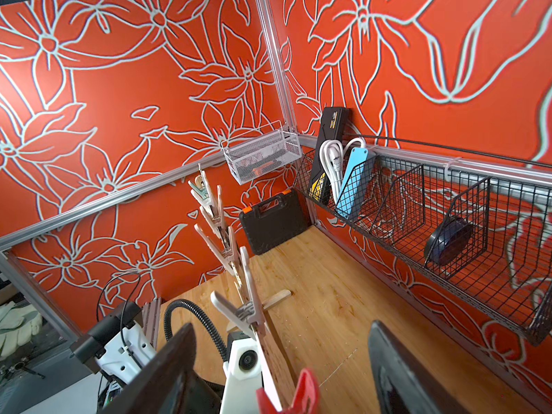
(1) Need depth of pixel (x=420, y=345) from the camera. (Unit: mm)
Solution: Around 538mm.
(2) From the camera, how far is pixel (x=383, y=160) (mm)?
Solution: Around 525mm.
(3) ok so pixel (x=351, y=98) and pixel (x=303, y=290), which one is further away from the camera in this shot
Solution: Pixel (x=303, y=290).
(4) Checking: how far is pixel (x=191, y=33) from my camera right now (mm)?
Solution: Around 737mm.
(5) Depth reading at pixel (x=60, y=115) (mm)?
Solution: Around 693mm.
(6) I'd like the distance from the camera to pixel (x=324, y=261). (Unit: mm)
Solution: Around 867mm.
